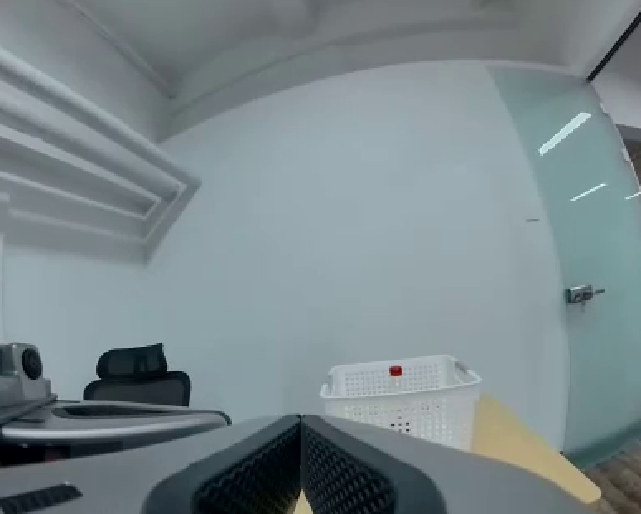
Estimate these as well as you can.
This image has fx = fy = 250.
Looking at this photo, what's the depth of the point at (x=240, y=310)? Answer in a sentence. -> The depth is 131.3 centimeters.
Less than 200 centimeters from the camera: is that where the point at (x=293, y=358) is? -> Yep.
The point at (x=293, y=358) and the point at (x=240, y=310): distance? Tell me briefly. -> About 39.2 centimeters.
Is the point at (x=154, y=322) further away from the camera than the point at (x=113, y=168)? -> Yep.
